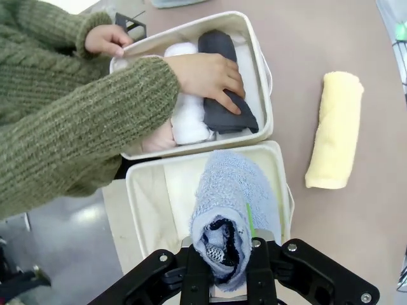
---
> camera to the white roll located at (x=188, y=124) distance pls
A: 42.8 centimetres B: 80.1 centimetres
A: 42.8 centimetres
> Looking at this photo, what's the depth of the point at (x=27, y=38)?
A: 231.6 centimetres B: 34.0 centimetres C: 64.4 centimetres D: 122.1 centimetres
B: 34.0 centimetres
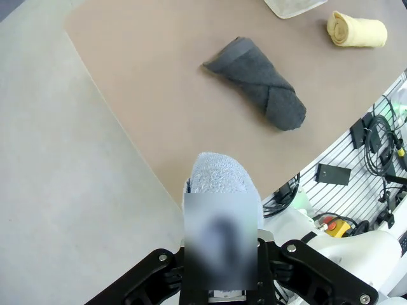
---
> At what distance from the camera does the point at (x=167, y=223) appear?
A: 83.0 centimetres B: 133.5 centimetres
B: 133.5 centimetres
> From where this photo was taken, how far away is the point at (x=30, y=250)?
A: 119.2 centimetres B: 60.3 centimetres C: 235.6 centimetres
A: 119.2 centimetres
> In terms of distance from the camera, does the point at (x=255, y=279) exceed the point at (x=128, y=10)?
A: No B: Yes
A: No
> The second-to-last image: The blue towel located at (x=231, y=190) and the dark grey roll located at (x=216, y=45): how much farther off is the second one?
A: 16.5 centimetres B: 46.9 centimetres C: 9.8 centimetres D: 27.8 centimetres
D: 27.8 centimetres
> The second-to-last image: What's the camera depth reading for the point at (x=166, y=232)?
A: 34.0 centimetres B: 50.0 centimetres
B: 50.0 centimetres
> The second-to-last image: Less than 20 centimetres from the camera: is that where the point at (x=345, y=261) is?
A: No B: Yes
A: No
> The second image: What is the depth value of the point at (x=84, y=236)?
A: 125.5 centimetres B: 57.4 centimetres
A: 125.5 centimetres
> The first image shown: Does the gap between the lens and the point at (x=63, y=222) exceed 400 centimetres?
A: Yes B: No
B: No
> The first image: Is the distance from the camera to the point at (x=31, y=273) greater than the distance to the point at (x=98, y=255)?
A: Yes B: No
A: Yes
